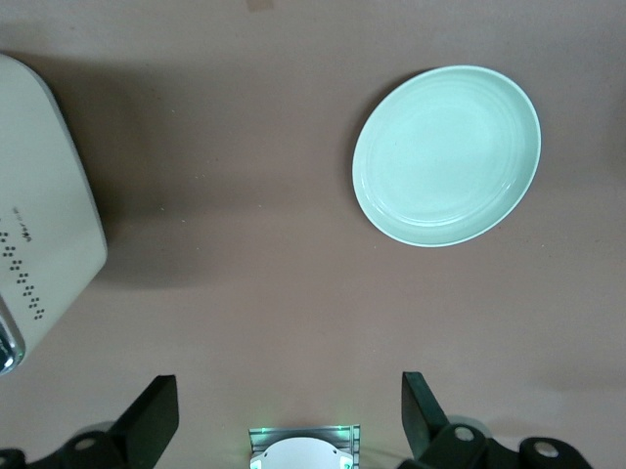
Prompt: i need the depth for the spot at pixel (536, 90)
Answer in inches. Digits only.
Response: 15.2

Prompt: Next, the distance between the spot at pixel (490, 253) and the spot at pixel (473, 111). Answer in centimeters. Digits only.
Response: 18.9

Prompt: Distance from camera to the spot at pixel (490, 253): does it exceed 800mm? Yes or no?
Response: no

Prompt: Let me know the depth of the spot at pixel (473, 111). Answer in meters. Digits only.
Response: 0.388

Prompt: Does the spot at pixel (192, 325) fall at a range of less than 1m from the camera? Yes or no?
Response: yes

